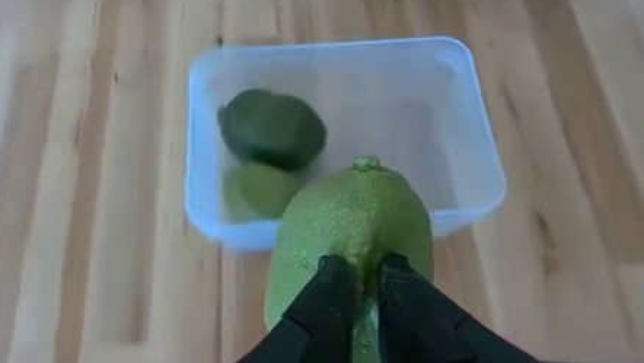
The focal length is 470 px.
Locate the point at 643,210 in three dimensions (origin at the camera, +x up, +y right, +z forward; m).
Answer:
(-0.021, 0.235, 0.342)

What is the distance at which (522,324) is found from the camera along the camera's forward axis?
0.305m

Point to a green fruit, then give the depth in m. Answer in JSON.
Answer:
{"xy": [350, 247], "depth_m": 0.109}

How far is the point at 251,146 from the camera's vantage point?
0.302 m

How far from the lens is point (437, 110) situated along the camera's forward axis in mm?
370

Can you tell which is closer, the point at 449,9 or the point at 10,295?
the point at 10,295

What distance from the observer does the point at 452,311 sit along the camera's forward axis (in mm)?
75

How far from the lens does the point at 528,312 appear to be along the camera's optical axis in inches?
12.14

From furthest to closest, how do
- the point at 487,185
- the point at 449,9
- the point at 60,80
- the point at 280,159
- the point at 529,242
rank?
the point at 449,9, the point at 60,80, the point at 529,242, the point at 280,159, the point at 487,185

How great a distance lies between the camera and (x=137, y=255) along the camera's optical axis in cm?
31.8

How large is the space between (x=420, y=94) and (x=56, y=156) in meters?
0.279

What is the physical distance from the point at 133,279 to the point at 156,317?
31mm

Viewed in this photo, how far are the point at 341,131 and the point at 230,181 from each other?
0.106 m

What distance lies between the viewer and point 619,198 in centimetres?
34.5

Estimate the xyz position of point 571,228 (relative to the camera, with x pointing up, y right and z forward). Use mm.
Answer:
(-33, 179, 335)

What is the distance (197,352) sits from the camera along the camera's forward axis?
0.293 meters

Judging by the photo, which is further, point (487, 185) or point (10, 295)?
point (10, 295)

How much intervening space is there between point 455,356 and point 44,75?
41.3cm

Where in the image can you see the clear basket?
(478, 166)
